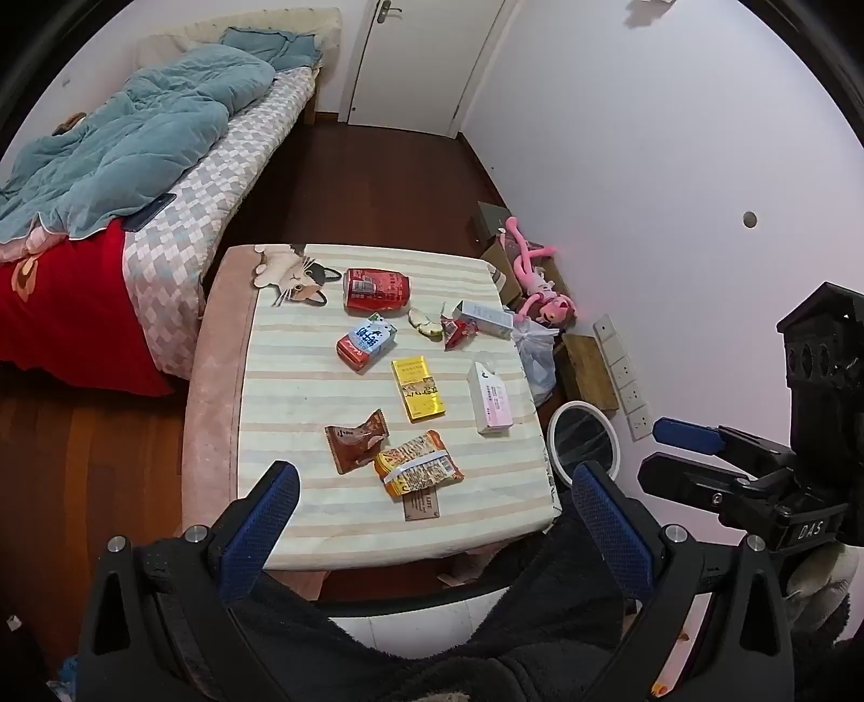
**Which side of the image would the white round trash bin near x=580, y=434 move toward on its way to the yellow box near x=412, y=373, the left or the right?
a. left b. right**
a

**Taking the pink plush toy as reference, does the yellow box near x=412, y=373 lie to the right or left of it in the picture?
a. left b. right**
a

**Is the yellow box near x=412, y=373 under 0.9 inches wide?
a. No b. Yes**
a

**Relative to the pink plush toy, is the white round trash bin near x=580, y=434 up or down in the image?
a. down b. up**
a

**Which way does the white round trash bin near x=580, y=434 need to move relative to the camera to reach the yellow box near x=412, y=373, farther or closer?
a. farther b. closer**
b

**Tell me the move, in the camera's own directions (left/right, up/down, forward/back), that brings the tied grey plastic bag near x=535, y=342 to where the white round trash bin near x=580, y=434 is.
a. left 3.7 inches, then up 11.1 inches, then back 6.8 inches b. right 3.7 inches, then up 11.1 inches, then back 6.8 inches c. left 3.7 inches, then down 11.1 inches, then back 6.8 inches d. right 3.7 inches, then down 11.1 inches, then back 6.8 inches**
d

